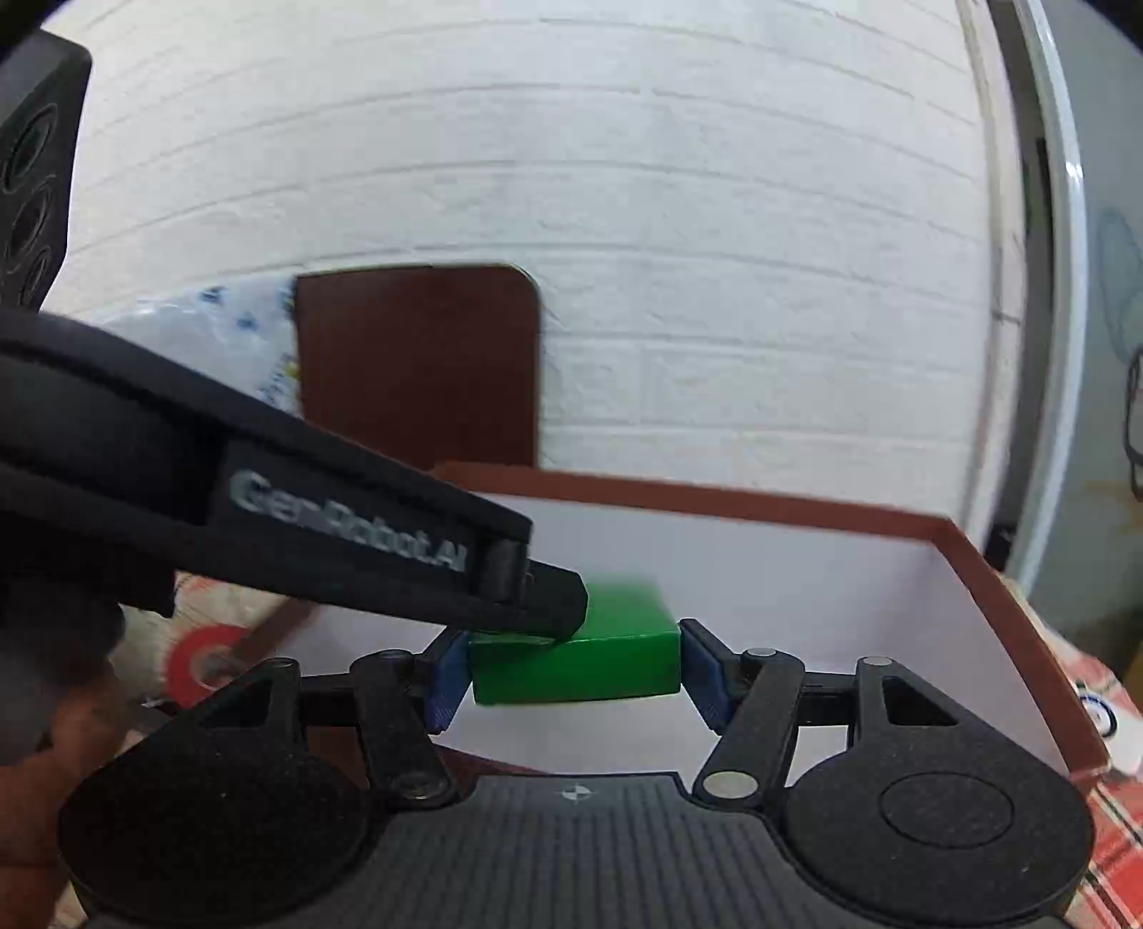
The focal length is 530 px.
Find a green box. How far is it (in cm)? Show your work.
Pixel: (583, 658)
Edges: (470, 650), (679, 636)
Span in pixels = √((679 − 470)² + (650 − 636)²) = 209 px
Physical span ≈ 4.8 cm
Depth = focal length × physical span / span in pixels = 530 × 4.8 / 209 = 12.2 cm
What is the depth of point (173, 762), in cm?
4.8
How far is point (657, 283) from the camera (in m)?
0.424
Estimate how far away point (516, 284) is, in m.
0.398
